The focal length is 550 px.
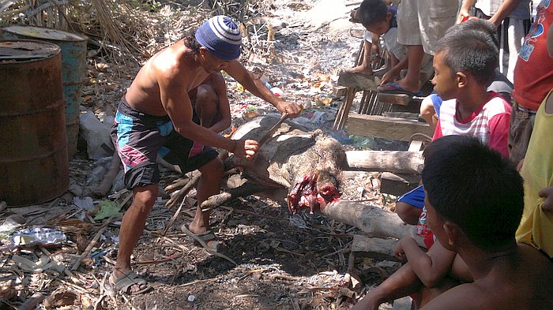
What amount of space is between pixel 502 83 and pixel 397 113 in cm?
141

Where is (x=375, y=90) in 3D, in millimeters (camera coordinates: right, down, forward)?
(969, -633, 5422)

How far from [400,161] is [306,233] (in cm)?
95

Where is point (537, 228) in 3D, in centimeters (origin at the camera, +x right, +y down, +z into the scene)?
(101, 29, 215)

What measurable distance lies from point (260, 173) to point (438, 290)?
1.86 m

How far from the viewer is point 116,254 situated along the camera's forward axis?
4.11 meters

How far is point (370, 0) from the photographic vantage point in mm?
5492

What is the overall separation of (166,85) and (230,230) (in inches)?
57.6

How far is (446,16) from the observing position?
16.2 feet

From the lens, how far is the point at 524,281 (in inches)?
74.0

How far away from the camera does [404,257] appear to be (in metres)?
2.83

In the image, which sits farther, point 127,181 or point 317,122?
point 317,122

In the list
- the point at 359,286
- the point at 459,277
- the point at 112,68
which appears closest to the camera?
the point at 459,277

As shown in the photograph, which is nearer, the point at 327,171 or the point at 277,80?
the point at 327,171

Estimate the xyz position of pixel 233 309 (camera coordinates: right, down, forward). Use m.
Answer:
(-0.27, 0.98, 3.51)

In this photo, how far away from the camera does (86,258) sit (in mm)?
3988

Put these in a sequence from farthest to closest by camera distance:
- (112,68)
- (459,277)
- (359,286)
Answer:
(112,68)
(359,286)
(459,277)

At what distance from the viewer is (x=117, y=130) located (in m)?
3.85

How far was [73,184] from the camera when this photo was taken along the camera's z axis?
5.17 meters

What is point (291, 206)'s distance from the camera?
11.8ft

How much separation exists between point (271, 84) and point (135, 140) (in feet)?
14.3

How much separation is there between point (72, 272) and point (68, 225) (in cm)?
69

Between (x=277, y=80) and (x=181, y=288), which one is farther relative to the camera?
(x=277, y=80)
